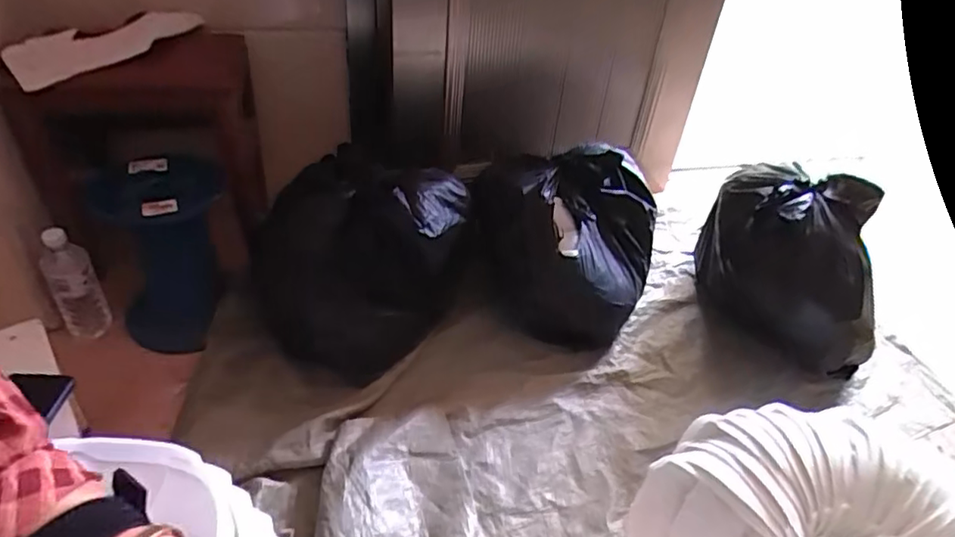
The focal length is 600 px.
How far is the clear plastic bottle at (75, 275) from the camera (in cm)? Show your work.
Edge pixels: (50, 226), (94, 338)
Real size: about 19.4 cm
Apparent size = sqrt((94 - 50)^2 + (338 - 226)^2) = 120 px
Distance = focal length * real size / apparent size = 600 * 19.4 / 120 = 97.0 cm
